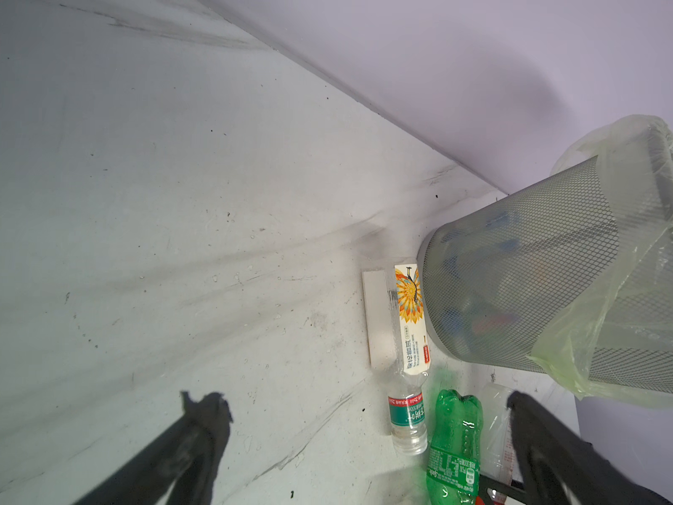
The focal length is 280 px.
<question>Follow the gripper's pointing line: does it get within 0.04 m of the sunflower label seen at <408, 281>? Return a boolean.</question>
<answer>false</answer>
<question>How much approach distance remains between the fingertips and the green-white label seen at <455, 470>, in meters?</question>
<answer>0.124 m</answer>
<question>Tell me which way, left or right, the TCP should go for the green-white label seen at <455, 470>.</question>
<answer>right</answer>
<question>At what distance from the camera does the sunflower label seen at <408, 281> appear, in meters?</question>
<answer>0.327 m</answer>
<question>How far do you have to raise or lower the gripper, in its own frame, to point straight at the green-white label seen at <455, 470>, in meters?</question>
<answer>down 0.280 m</answer>
